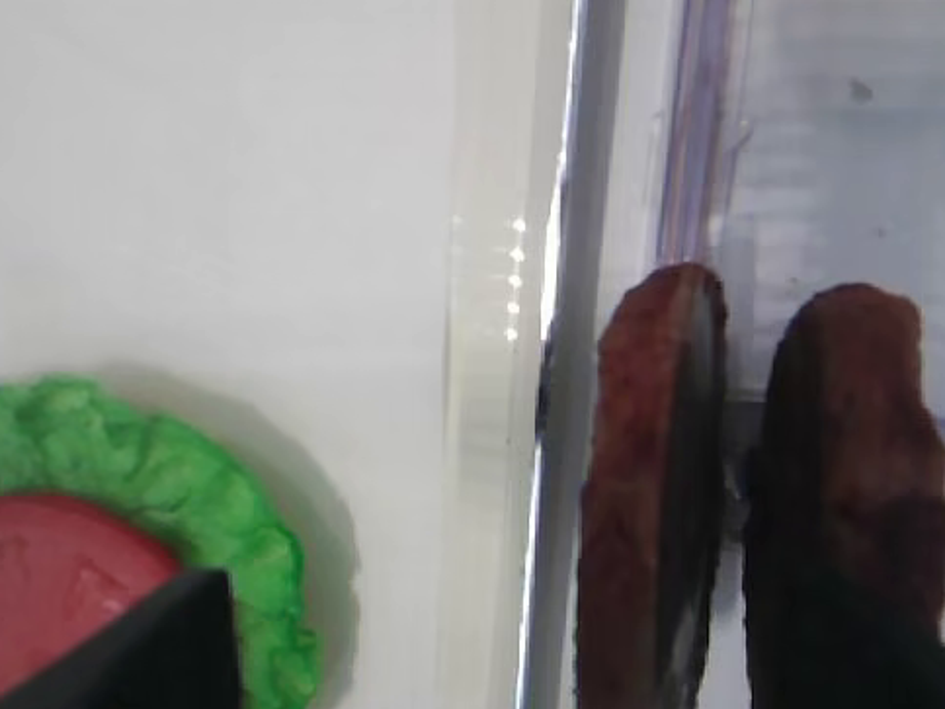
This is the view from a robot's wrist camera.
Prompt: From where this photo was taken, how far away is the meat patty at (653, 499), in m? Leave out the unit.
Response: 0.136

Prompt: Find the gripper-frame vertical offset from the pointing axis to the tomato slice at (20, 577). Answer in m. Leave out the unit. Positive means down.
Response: 0.040

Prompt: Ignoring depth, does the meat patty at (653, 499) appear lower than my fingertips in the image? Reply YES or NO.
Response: NO

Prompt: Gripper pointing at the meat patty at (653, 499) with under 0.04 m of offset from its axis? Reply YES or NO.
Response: YES

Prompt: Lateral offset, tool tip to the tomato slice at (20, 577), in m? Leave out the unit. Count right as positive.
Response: -0.108

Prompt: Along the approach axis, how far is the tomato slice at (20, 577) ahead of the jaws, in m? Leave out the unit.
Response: 0.083

